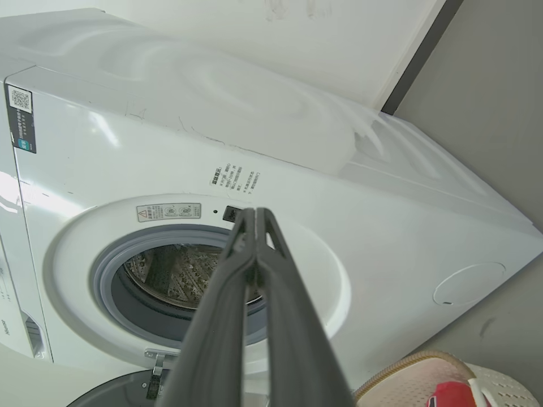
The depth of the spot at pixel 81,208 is 31.0 cm.
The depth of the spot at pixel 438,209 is 35.6 cm.
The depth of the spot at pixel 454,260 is 41.5 cm.
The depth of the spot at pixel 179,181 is 29.7 cm.
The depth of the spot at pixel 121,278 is 49.4 cm.
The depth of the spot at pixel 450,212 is 36.2 cm.
